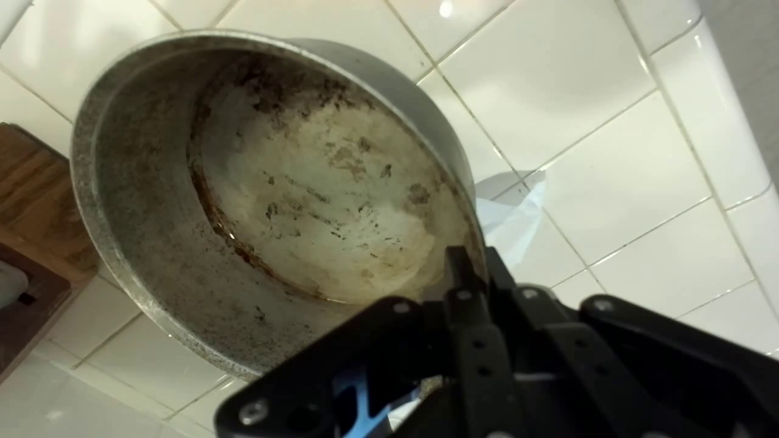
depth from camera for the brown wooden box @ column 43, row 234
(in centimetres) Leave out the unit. 29.0
